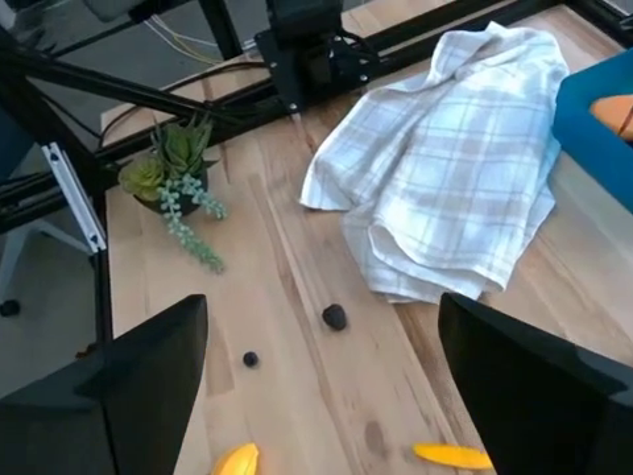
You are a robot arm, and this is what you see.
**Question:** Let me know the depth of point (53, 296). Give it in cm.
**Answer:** approximately 161.2 cm

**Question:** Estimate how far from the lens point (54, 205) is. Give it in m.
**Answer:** approximately 0.612 m

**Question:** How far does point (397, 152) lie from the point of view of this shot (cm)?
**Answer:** approximately 52.8 cm

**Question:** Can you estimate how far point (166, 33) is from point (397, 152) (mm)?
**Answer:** approximately 2352 mm

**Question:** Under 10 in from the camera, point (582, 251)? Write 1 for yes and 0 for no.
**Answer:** 0

